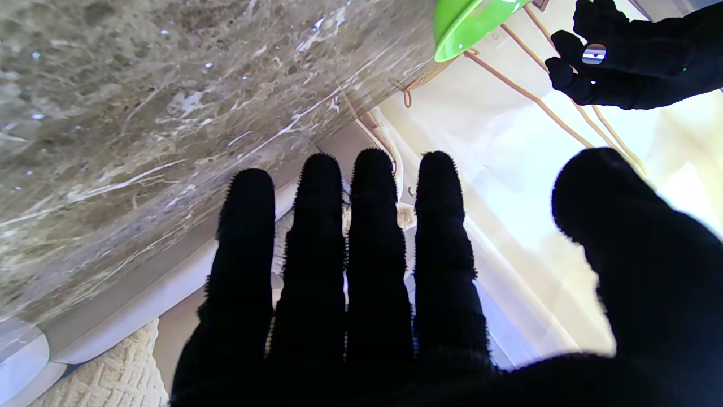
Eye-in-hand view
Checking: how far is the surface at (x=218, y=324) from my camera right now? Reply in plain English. 7.9 cm from the camera.
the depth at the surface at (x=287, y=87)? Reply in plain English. Approximately 27.4 cm.
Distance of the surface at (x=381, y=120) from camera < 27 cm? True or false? False.
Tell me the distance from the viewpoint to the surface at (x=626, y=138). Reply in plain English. Somewhere near 63.9 cm.
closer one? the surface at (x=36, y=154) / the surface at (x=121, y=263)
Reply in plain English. The surface at (x=36, y=154), by the look of it.
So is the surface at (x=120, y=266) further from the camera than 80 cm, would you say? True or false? False.
